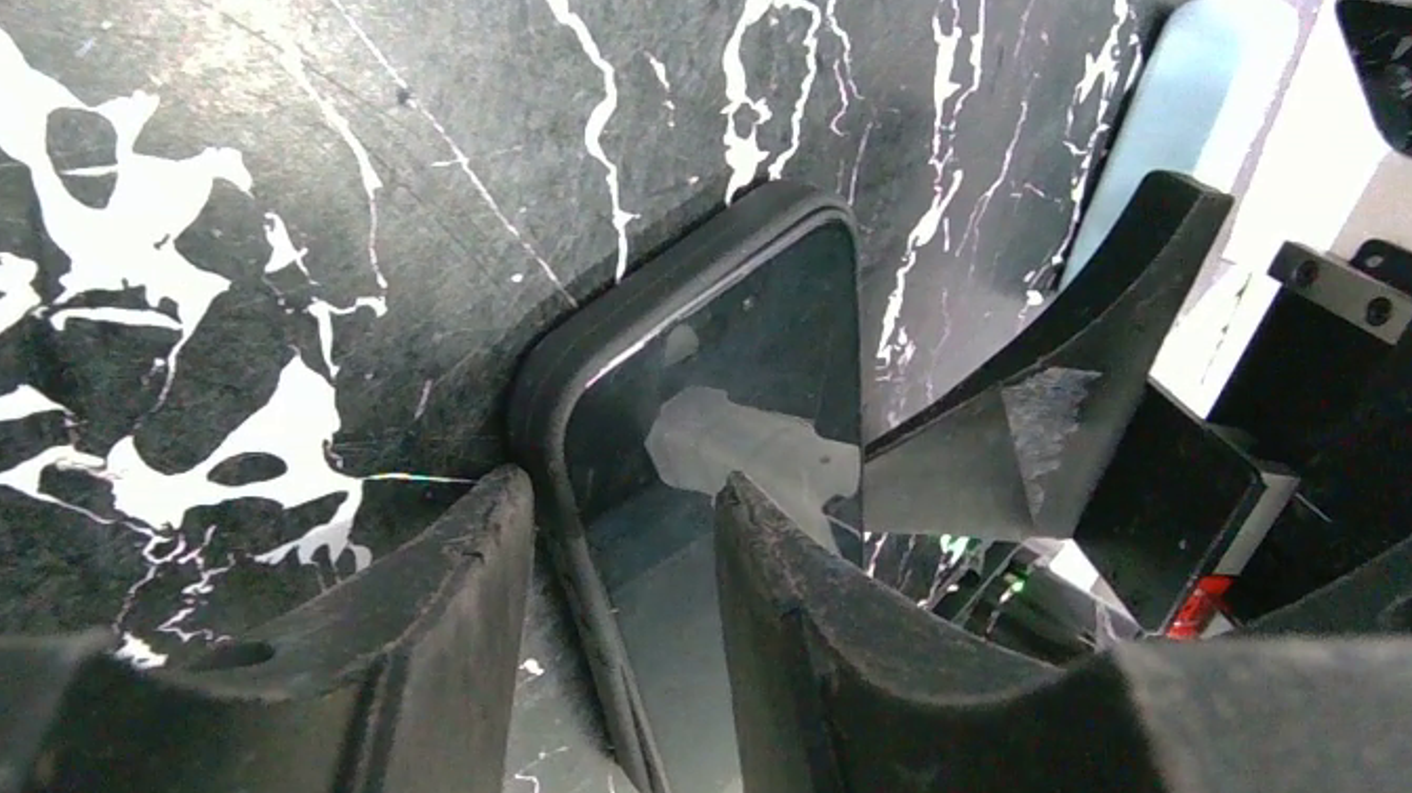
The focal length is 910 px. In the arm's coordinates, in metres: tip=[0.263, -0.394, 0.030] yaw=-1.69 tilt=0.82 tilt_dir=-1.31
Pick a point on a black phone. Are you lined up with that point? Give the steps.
Black phone: at (689, 385)
Where the gripper would land, going straight down: (609, 477)
Error right in the picture: about 0.018 m
Error up in the picture: about 0.009 m
Picture right, in the arm's axes = (cos(yaw), sin(yaw)) = (cos(-1.69), sin(-1.69)) = (-0.119, -0.993)
Picture up, in the arm's axes = (-sin(yaw), cos(yaw)) = (0.993, -0.119)
Move = error right * picture right + error up * picture up = 0.018 * (-0.119, -0.993) + 0.009 * (0.993, -0.119) = (0.007, -0.019) m
New position = tip + move = (0.263, -0.394) + (0.007, -0.019) = (0.270, -0.413) m
Length of the move = sqrt(0.007^2 + (-0.019)^2) = 0.02025 m
Lined up (within 0.02 m)? 0.02025 >= 0.02, so no
